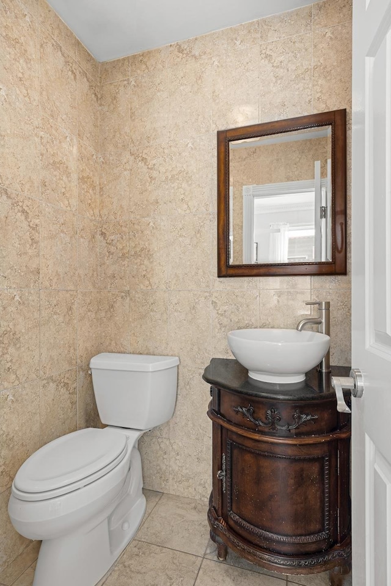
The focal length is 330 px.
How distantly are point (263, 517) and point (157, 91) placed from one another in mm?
2102

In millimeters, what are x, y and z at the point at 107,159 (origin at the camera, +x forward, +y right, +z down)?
(1979, -524, -799)

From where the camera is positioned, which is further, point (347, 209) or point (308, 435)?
point (347, 209)

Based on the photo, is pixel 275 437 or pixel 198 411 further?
pixel 198 411

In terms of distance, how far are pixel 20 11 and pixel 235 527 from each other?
2306 millimetres

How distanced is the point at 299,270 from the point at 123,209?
1055 mm

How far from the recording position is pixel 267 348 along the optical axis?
1.17m

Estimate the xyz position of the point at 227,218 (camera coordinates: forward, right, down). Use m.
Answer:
(1.70, 0.16, -0.38)

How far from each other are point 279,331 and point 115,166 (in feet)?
4.40

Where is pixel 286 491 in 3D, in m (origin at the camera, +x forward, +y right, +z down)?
(1.17, 0.32, 0.70)

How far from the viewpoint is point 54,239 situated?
163 centimetres

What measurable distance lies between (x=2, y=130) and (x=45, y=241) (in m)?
0.48

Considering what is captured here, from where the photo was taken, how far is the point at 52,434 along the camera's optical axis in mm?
1601

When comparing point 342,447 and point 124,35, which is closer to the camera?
point 342,447

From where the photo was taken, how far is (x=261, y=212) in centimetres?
165

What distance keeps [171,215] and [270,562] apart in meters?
1.58

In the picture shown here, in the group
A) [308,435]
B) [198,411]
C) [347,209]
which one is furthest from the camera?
[198,411]

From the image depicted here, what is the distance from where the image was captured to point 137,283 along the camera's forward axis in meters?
1.89

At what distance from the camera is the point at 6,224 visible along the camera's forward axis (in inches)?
53.6

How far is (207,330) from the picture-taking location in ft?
5.75

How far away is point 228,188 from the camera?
170 cm

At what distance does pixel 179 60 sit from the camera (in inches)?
71.1

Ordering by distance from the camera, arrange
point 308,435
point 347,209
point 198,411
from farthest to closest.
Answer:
1. point 198,411
2. point 347,209
3. point 308,435
